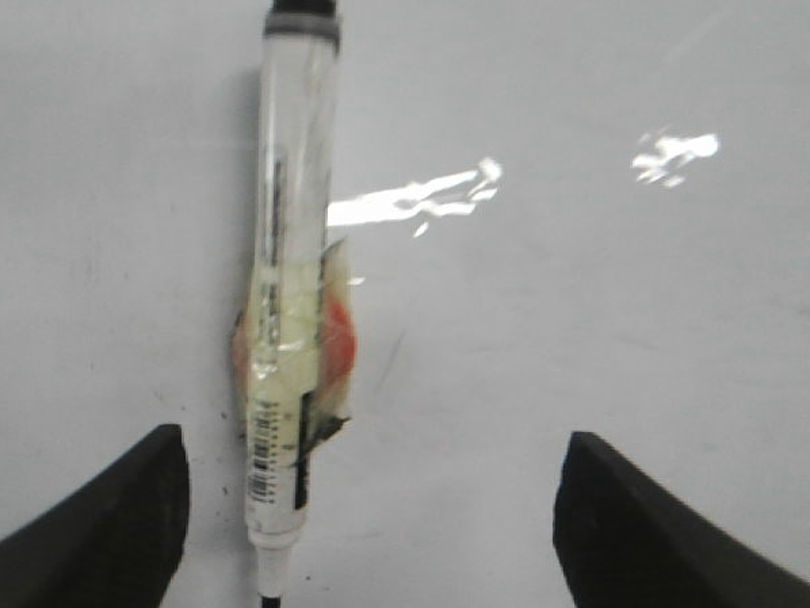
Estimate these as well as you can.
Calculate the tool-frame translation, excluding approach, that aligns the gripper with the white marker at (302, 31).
1.4 centimetres left, 7.2 centimetres up
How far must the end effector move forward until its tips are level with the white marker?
roughly 5.3 centimetres
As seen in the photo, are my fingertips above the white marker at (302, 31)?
no
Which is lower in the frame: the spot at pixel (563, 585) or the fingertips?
the spot at pixel (563, 585)
